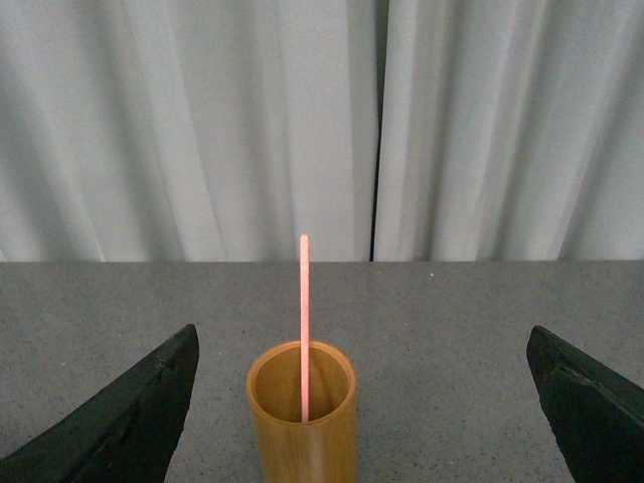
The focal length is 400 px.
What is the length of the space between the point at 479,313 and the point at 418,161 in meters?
0.23

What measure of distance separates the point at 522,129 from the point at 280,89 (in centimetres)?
35.6

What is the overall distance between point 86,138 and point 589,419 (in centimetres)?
66.1

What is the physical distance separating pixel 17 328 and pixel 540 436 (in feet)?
2.15

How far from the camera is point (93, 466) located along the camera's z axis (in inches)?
2.43

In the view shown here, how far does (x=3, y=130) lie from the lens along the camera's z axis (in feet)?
1.92

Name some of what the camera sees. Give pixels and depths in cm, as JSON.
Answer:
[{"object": "chopstick", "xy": [304, 312], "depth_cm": 31.3}, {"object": "holder", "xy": [302, 432], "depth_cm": 25.7}]

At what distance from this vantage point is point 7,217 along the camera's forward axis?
651 mm

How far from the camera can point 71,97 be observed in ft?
1.78

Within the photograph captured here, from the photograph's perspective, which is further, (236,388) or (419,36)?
(419,36)

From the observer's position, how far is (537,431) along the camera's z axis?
38.8 cm

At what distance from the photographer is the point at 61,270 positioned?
2.224 feet

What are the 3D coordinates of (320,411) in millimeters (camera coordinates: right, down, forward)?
(-2, 142, 345)

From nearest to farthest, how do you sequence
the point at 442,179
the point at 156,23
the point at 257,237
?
the point at 156,23 → the point at 442,179 → the point at 257,237

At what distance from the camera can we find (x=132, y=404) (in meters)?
0.07

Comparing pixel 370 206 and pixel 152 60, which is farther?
pixel 370 206

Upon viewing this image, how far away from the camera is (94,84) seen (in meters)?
0.54

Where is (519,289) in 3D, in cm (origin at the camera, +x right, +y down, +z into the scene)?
(29.5, 6.4, 59.6)
